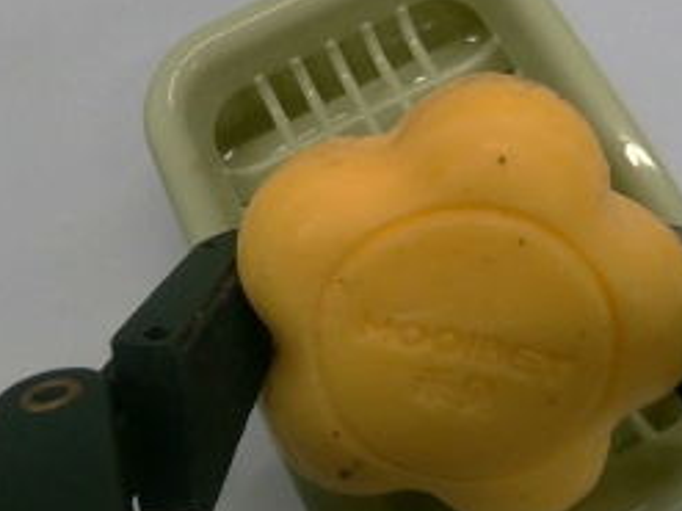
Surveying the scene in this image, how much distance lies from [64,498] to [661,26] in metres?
0.159

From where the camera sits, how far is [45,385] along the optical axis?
0.233 feet

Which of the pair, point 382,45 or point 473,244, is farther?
point 382,45

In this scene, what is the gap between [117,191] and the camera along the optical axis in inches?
6.16

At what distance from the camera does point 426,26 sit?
0.445ft

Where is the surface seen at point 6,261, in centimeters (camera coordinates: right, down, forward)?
(-8.2, 0.1, 15.7)

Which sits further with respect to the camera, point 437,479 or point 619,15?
point 619,15

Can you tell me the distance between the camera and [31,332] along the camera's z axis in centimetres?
15.2

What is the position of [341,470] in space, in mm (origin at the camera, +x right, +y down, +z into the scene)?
(0, 27, 77)

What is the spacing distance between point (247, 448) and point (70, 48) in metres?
0.116

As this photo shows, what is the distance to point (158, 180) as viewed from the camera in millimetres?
155

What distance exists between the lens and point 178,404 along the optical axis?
69mm

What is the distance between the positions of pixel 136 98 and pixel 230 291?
0.334 feet

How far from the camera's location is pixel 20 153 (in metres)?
0.163

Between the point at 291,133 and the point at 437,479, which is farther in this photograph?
the point at 291,133

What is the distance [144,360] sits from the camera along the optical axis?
6.8 cm

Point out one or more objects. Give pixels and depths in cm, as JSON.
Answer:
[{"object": "pale green slatted soap dish", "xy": [365, 53], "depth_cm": 13.6}, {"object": "orange flower-shaped soap", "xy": [473, 316], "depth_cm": 6.7}]

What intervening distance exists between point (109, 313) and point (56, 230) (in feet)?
0.086
